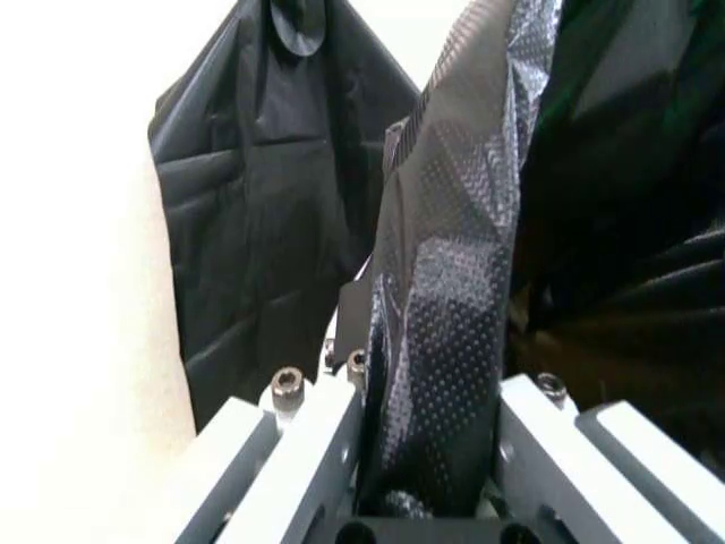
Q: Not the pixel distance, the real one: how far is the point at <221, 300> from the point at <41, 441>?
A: 182 mm
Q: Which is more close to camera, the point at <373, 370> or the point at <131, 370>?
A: the point at <373, 370>
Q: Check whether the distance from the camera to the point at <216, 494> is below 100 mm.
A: yes
